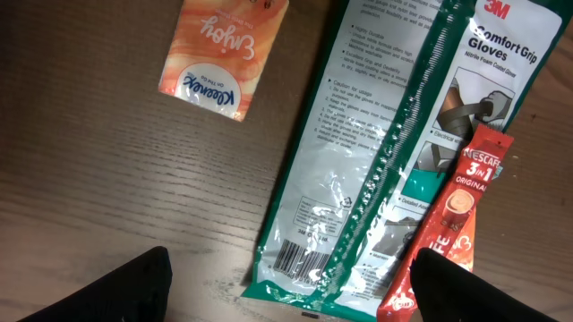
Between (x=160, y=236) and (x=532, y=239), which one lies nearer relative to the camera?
(x=160, y=236)

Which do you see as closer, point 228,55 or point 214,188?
point 228,55

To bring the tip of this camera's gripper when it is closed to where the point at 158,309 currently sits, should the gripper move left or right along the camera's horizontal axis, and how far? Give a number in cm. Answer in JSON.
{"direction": "left", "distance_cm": 4.0}

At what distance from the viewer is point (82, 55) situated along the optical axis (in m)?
0.17

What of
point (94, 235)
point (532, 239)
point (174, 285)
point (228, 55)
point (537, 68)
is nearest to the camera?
point (228, 55)

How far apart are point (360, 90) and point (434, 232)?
0.11 m

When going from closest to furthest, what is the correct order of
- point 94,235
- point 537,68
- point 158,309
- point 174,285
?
1. point 158,309
2. point 537,68
3. point 94,235
4. point 174,285

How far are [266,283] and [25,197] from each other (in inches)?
7.04

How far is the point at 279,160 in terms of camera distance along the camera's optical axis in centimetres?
21.4

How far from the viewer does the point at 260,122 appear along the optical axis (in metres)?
0.20

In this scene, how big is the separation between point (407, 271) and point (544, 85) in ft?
0.61

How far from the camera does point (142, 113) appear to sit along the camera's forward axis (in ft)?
0.62

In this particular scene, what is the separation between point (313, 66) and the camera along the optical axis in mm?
198

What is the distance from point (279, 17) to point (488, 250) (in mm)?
280

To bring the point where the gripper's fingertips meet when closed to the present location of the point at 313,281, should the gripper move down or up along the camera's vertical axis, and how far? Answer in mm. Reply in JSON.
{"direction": "down", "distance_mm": 59}

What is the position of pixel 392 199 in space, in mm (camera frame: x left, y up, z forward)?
(-71, -26, 197)

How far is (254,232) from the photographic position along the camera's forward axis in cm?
22.8

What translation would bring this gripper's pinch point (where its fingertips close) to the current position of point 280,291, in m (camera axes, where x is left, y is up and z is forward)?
(0.005, -0.070, 0.137)

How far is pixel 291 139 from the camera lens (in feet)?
0.69

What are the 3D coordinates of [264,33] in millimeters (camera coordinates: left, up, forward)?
(13, 70, 160)

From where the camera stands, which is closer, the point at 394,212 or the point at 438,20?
the point at 438,20

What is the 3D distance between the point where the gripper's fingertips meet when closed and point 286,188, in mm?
109

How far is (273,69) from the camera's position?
19.4 centimetres

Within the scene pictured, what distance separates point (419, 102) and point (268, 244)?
0.14m

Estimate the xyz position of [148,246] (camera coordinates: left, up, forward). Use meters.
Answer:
(0.105, -0.064, 0.217)

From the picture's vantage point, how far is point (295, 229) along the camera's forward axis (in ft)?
0.69

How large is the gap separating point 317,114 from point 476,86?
0.328 feet
